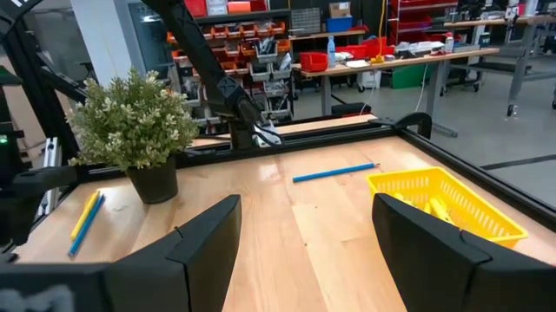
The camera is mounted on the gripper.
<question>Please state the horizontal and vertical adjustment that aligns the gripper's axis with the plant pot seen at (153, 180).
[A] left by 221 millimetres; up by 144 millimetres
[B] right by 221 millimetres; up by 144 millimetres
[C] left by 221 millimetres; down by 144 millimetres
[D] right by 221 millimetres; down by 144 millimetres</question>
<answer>[C] left by 221 millimetres; down by 144 millimetres</answer>
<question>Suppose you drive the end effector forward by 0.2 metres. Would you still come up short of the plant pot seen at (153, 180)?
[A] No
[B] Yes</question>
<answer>[B] Yes</answer>
